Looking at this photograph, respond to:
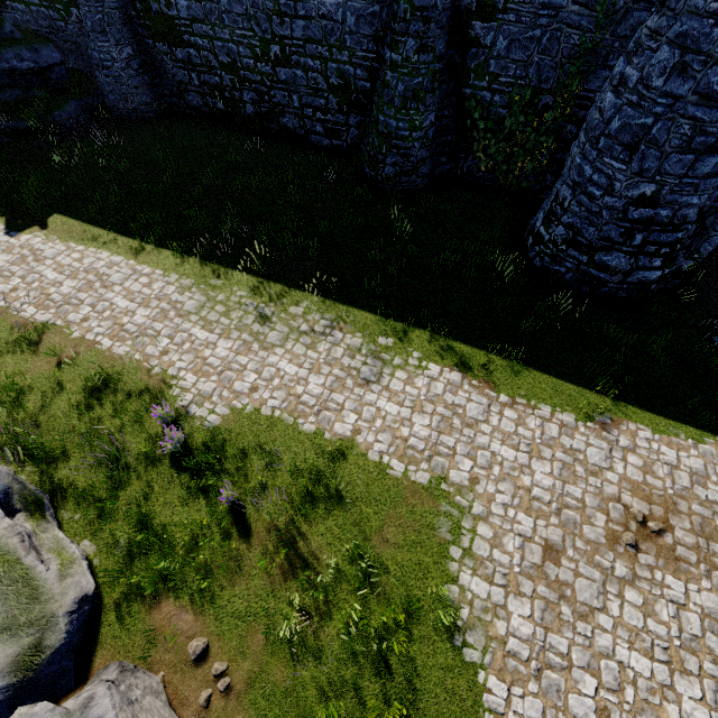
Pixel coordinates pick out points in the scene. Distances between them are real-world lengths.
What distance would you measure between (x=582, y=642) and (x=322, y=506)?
516cm

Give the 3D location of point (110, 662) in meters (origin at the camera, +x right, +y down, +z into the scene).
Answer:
(-4.17, 5.09, 6.03)

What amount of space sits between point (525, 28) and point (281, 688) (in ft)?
55.1

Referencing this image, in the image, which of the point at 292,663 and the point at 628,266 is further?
the point at 628,266

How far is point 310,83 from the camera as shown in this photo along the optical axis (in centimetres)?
1398

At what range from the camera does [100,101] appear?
1678 cm

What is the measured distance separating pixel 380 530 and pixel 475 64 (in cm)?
1395

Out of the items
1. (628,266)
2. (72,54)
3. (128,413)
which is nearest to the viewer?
(128,413)

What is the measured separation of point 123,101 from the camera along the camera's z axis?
1616cm

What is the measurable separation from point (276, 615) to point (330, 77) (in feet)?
55.0

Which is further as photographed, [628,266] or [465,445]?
[628,266]

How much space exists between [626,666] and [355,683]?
4.61 meters

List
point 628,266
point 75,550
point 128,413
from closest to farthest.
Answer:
point 75,550 → point 128,413 → point 628,266

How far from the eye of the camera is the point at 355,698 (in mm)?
5844

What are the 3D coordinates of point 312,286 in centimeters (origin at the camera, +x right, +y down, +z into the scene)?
(-141, -218, 1084)

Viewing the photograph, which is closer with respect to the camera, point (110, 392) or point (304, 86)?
point (110, 392)

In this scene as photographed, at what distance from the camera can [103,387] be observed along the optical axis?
887cm

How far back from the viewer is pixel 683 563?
6.94 metres

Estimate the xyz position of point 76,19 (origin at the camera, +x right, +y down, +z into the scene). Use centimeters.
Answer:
(-1244, -1496, 1583)

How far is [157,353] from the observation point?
9492mm

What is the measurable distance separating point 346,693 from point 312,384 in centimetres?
586

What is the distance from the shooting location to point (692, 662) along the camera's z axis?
6137 millimetres

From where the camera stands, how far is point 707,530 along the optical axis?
23.9 ft
